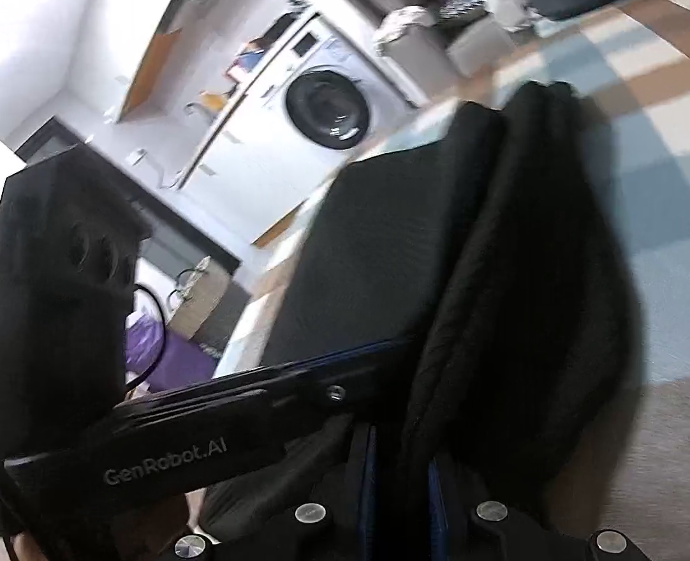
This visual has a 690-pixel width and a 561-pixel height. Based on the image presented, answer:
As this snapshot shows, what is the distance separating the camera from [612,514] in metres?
0.08

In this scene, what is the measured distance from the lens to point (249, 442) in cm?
10.6

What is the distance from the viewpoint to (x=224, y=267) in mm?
3595

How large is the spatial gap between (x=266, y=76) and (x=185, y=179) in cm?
147.5

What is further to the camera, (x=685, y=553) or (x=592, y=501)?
(x=592, y=501)

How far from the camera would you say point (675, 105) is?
16.6 centimetres

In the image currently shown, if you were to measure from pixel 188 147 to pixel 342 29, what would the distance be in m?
2.27

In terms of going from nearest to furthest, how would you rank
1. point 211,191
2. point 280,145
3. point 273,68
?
point 273,68 < point 280,145 < point 211,191

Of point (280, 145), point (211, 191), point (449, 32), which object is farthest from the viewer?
point (211, 191)

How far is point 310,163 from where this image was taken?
2698 mm

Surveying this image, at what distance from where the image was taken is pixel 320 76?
1977 millimetres

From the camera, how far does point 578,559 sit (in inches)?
2.09

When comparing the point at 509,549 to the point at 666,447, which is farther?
the point at 666,447

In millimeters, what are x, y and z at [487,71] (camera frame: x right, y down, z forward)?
(185, -298, 466)

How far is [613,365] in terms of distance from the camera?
0.374 feet

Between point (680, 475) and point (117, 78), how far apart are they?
3955 millimetres

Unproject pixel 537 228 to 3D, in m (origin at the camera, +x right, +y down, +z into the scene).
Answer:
(0.085, -0.026, 0.160)

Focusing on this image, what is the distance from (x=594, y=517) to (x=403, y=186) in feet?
0.80

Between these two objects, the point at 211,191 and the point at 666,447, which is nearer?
the point at 666,447

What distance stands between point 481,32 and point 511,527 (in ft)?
5.90

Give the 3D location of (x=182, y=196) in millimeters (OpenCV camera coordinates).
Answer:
(-1548, -832, 3471)

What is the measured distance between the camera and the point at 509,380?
128mm

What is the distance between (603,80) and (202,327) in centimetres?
182.3
